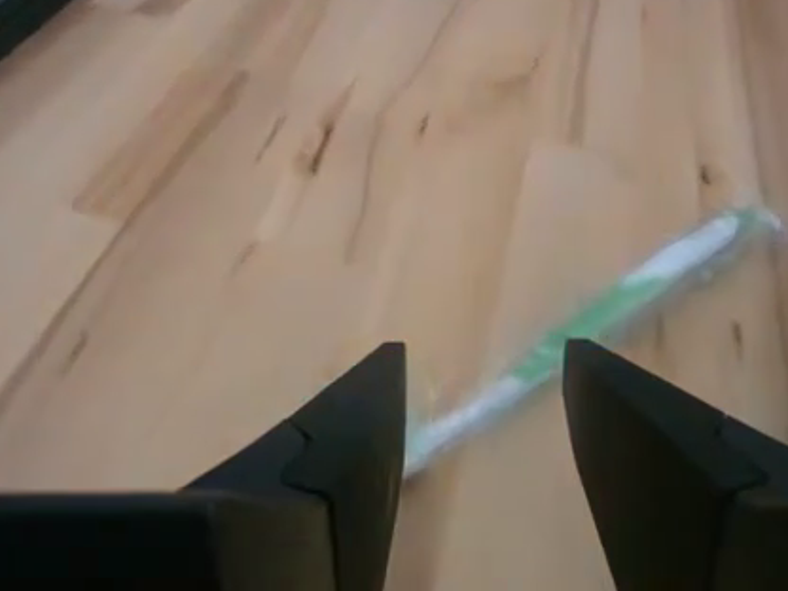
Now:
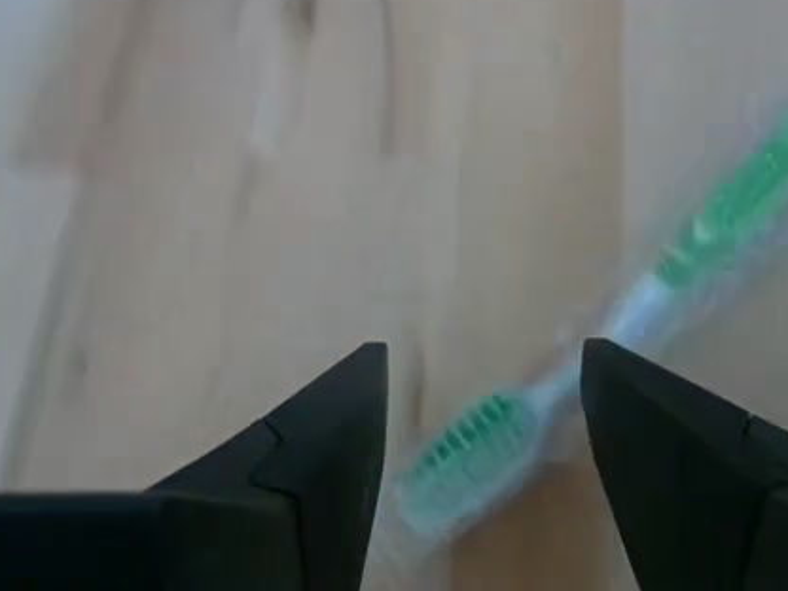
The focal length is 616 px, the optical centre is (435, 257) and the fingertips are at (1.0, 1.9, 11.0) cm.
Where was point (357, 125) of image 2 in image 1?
[331, 240]
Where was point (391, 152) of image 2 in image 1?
[350, 261]
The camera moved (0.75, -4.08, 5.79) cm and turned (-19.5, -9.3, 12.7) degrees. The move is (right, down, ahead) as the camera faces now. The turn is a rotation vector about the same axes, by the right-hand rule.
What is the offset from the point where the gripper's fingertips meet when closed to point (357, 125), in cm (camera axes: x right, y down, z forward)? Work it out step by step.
Match in image 1: (331, 240)
Lens distortion: small
Without the rotation = (331, 240) rotated by (19.5, 9.3, -12.7) degrees = (403, 37)
Parallax in y = 37 - 125 = -88 px
Pixels from centre = 37 - 257 = -220 px
Depth = (focal length × move down - pixels from centre × move ahead) / parallax = (616 × (-4.08) - (-220) × 5.79) / (-88) = (-2513.28 - (-1273.8)) / (-88) = -1239.48 / (-88) = 14.1 cm
Right of the camera = (x - centre x) × depth / focal length = (357 - 435) × 14.1 / 616 = -1.8 cm
Down from the camera = (y - centre y) × depth / focal length = (125 - 257) × 14.1 / 616 = -3.0 cm
From the fingertips = (right, down, depth) - fingertips = (-1.8, -3.0, 14.1) - (1.0, 1.9, 11.0) = (-2.8, -4.9, 3.1) cm
If I closed now, would that point be between the fingertips? no
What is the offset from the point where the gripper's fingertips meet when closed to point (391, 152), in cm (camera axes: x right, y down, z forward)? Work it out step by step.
Match in image 1: (350, 261)
Lens distortion: small
Without the rotation = (350, 261) rotated by (19.5, 9.3, -12.7) degrees = (428, 54)
Parallax in y = 54 - 152 = -98 px
Pixels from centre = 54 - 257 = -203 px
Depth = (focal length × move down - pixels from centre × move ahead) / parallax = (616 × (-4.08) - (-203) × 5.79) / (-98) = (-2513.28 - (-1175.37)) / (-98) = -1337.91 / (-98) = 13.7 cm
Right of the camera = (x - centre x) × depth / focal length = (391 - 435) × 13.7 / 616 = -1.0 cm
Down from the camera = (y - centre y) × depth / focal length = (152 - 257) × 13.7 / 616 = -2.3 cm
From the fingertips = (right, down, depth) - fingertips = (-1.0, -2.3, 13.7) - (1.0, 1.9, 11.0) = (-2.0, -4.2, 2.7) cm
If I closed now, would that point be between the fingertips? no
